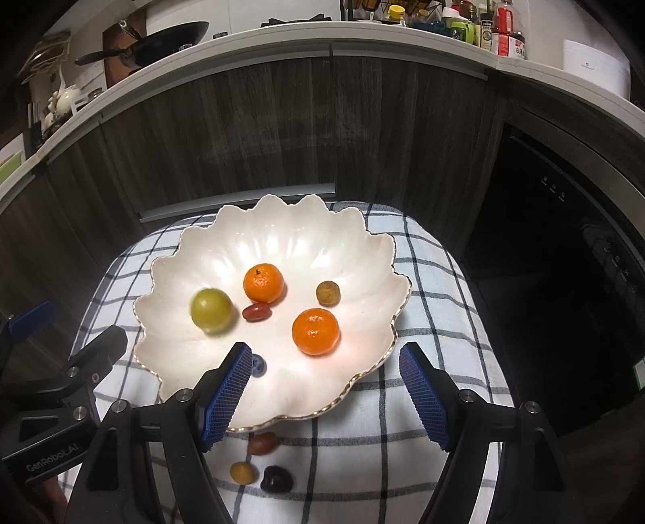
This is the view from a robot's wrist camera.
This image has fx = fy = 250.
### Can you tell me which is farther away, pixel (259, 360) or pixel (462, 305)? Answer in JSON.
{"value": "pixel (462, 305)"}

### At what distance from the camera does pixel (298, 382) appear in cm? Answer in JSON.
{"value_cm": 21.8}

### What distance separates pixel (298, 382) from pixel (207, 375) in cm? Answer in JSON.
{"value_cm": 14.8}

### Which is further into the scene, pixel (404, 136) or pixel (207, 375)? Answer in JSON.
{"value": "pixel (404, 136)"}

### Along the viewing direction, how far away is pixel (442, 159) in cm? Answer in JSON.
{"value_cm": 51.6}

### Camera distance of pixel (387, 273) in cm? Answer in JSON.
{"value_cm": 24.4}

